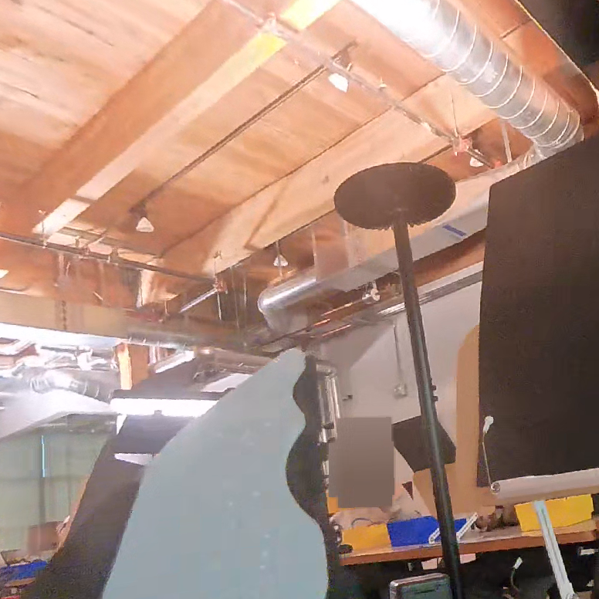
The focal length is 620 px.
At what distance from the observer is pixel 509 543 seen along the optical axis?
182.2 centimetres

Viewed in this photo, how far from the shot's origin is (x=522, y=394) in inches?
26.09

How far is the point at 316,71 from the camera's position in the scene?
13.022ft

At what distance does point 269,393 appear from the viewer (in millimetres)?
113

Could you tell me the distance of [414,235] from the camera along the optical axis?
164.63 inches

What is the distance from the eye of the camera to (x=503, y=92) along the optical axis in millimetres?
2840
